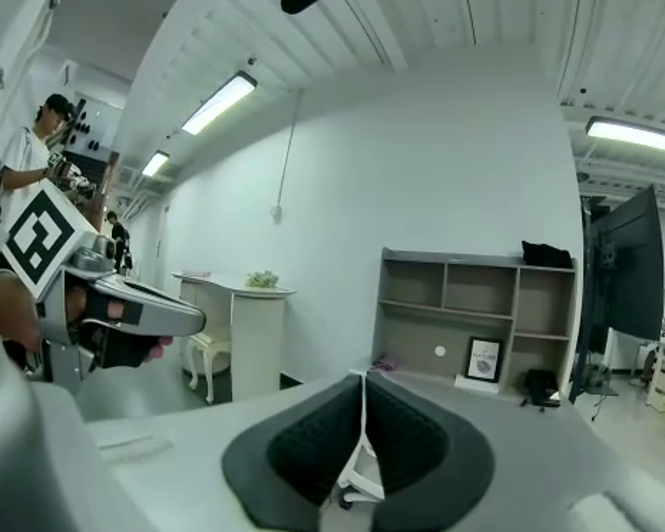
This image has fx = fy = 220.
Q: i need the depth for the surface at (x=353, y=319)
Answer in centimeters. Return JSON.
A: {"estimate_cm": 125}
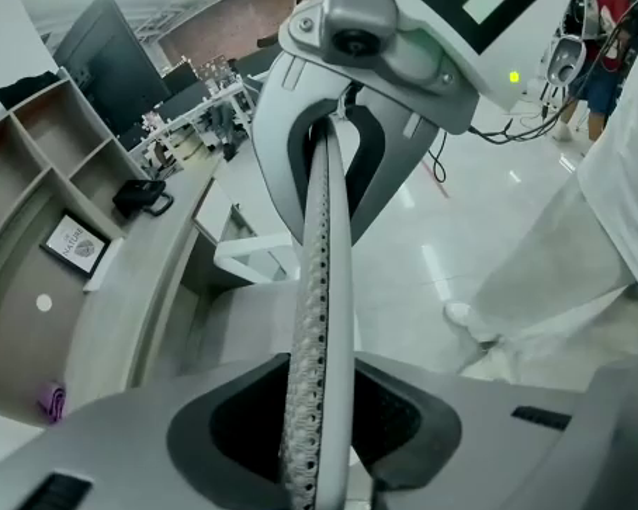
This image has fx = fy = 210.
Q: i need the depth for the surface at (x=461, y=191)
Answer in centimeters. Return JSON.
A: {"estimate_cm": 114}
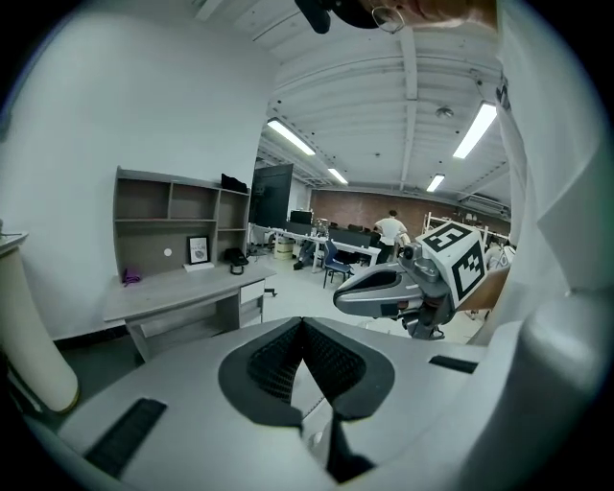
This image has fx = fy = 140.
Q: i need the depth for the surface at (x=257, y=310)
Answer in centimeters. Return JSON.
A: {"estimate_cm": 105}
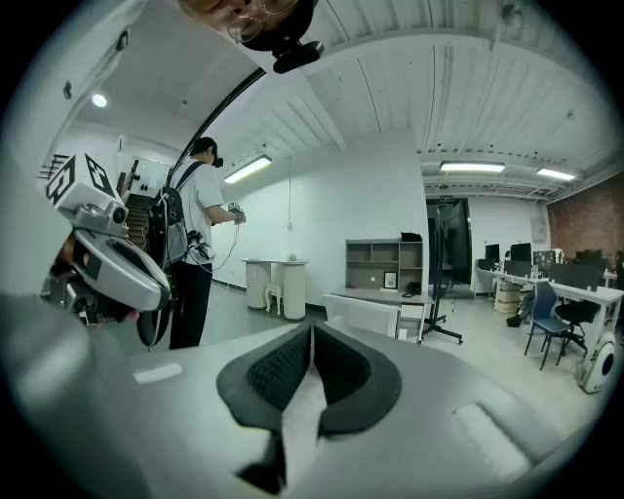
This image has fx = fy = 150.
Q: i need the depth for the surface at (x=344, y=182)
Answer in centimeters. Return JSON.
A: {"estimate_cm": 194}
